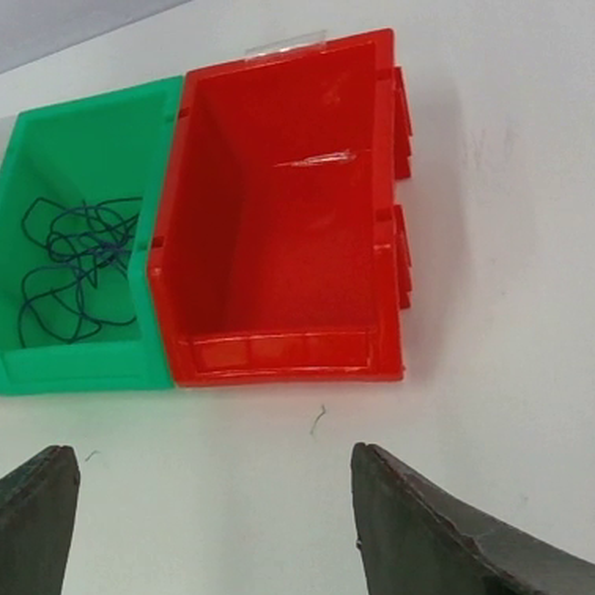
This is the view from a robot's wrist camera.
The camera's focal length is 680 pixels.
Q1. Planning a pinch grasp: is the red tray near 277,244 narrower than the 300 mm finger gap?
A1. yes

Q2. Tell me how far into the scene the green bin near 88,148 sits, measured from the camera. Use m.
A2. ~0.445 m

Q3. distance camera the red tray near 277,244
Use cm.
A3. ~41.4 cm

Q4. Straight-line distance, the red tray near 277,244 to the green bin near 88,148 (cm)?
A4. ~14.3 cm

